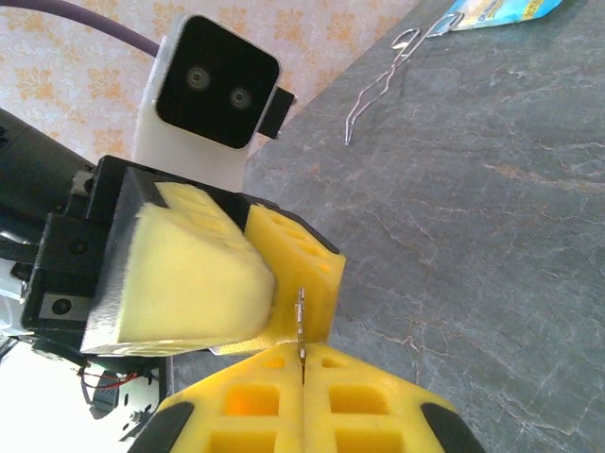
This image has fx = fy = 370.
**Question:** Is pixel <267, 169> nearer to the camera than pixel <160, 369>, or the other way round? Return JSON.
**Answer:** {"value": "pixel <160, 369>"}

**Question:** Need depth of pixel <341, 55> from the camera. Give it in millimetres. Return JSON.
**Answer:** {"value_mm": 669}

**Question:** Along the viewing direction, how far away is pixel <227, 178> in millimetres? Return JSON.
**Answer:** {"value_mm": 165}

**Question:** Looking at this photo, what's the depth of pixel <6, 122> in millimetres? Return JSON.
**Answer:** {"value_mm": 176}

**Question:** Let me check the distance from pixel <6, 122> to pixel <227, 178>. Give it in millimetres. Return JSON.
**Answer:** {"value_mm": 114}

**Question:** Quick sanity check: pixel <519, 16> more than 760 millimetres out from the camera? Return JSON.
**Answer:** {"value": false}

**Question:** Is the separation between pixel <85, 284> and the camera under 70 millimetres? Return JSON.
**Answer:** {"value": false}

